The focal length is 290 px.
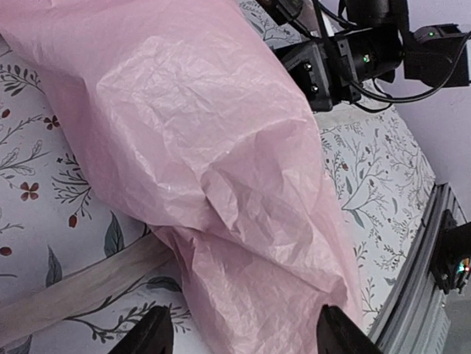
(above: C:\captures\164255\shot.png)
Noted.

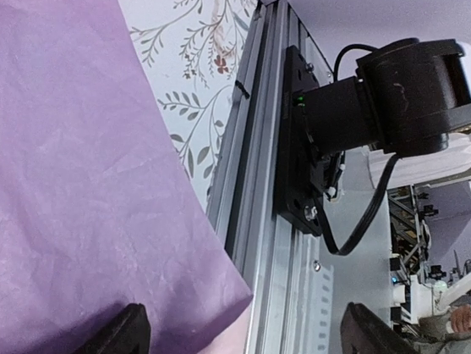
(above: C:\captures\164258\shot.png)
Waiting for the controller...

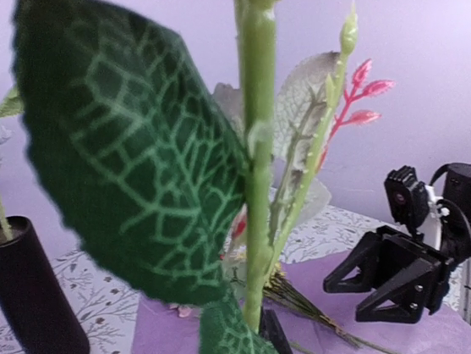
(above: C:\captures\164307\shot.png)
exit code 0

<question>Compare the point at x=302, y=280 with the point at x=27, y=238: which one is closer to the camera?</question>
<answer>The point at x=27, y=238.</answer>
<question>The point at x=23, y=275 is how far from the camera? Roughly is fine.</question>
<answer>23 cm.</answer>
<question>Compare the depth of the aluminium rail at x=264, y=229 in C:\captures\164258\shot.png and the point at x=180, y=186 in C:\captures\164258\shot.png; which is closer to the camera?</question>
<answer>The point at x=180, y=186 in C:\captures\164258\shot.png.</answer>
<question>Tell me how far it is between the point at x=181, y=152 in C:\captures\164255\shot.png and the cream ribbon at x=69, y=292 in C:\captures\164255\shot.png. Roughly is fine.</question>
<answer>11 cm.</answer>
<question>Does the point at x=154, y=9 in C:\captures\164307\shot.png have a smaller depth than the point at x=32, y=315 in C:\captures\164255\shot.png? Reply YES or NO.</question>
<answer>NO.</answer>
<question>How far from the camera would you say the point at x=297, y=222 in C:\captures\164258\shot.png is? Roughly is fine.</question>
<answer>21 cm.</answer>
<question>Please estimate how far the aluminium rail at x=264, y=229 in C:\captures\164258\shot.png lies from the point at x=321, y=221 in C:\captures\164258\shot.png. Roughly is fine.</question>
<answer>6 cm.</answer>
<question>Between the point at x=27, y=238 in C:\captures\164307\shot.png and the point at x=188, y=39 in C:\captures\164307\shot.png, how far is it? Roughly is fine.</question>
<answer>60 cm.</answer>
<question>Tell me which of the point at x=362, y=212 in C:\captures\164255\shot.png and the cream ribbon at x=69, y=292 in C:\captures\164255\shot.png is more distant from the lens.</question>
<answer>The point at x=362, y=212 in C:\captures\164255\shot.png.</answer>
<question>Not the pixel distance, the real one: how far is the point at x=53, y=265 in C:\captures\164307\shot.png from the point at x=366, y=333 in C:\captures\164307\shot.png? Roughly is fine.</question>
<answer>60 cm.</answer>
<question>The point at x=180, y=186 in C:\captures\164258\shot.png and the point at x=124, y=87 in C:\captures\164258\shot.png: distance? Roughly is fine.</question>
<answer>5 cm.</answer>
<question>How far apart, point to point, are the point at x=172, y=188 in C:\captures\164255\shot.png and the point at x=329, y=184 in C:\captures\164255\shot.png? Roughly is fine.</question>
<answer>10 cm.</answer>
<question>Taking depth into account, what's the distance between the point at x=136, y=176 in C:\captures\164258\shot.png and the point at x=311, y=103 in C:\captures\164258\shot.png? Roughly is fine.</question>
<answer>17 cm.</answer>
